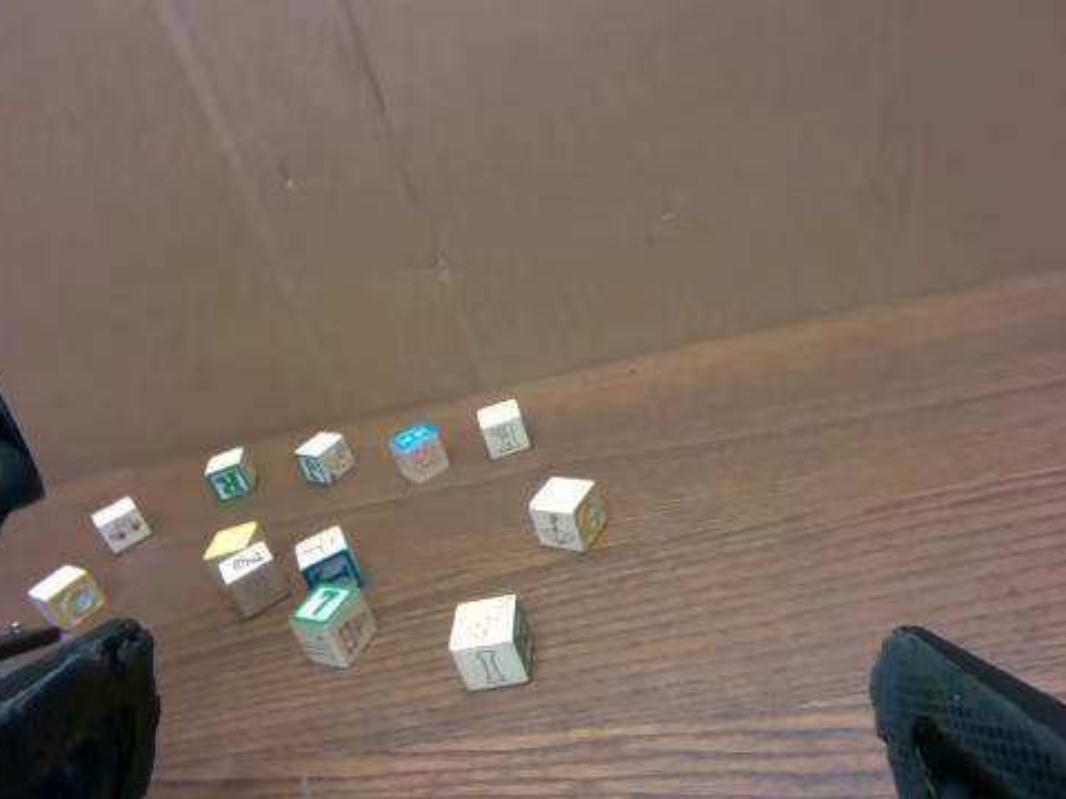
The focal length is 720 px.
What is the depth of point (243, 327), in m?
0.67
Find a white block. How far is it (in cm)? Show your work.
Position in the image: (489, 640)
Endpoints: (483, 599), (498, 687)
Size in the image = sqrt((498 - 483)^2 + (687 - 599)^2) = 89 px
Physical size ≈ 4.0 cm
Distance = focal length * physical size / size in the image = 720 * 4.0 / 89 = 32.4 cm
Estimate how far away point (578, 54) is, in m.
0.53
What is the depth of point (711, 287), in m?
0.60
